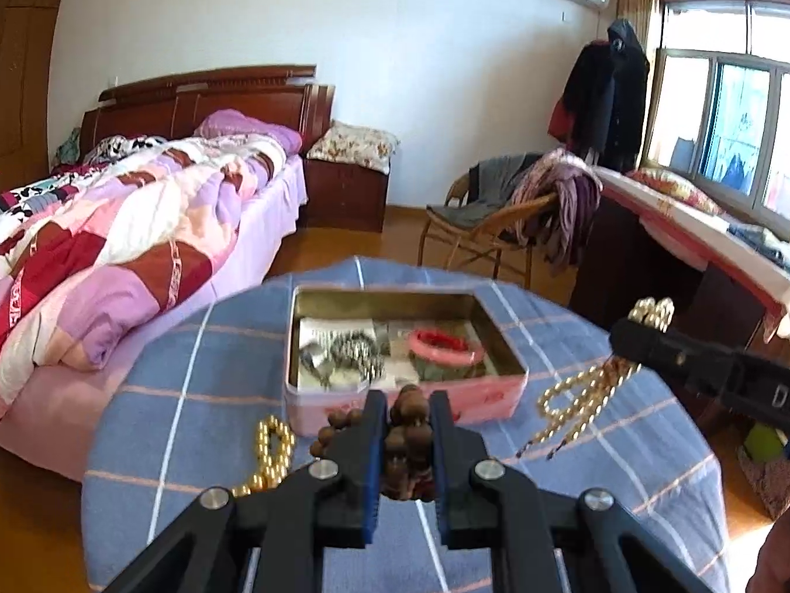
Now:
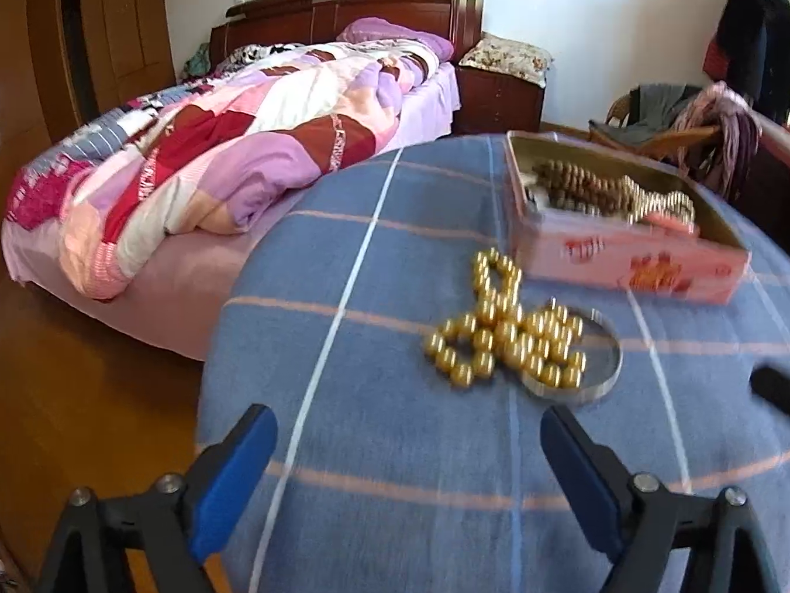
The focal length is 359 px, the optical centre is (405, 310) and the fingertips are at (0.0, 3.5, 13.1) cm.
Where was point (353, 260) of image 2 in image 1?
[167, 436]
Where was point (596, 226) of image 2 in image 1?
[349, 394]
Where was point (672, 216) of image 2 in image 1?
[453, 346]
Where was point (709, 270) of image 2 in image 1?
[478, 400]
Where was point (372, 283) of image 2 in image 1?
[181, 456]
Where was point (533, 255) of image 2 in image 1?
[300, 422]
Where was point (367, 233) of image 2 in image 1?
[177, 408]
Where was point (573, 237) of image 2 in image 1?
[330, 406]
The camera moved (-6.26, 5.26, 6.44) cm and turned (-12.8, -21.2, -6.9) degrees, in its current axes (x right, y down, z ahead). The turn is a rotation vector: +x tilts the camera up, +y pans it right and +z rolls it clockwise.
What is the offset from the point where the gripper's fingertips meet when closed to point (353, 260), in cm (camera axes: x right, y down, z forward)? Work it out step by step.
In image 1: (167, 436)
Lens distortion: too large to triangulate
Estimated depth ≈ 21.5 cm
Right of the camera = (x - centre x) × depth / focal length = (353 - 405) × 21.5 / 359 = -3.1 cm
Down from the camera = (y - centre y) × depth / focal length = (260 - 310) × 21.5 / 359 = -3.0 cm
Offset = (right, down, depth) - fingertips = (-3.1, -3.0, 21.5) - (0.0, 3.5, 13.1) = (-3.1, -6.5, 8.4) cm
Between the fingers? no
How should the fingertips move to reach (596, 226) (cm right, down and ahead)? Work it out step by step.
In image 1: (349, 394)
Lens distortion: too large to triangulate
Estimated depth ≈ 18.2 cm
Right of the camera ≈ 11.0 cm
Down from the camera ≈ -4.9 cm
Offset = (right, down, depth) - fingertips = (11.0, -4.9, 18.2) - (0.0, 3.5, 13.1) = (11.0, -8.4, 5.1) cm
Between the fingers? no
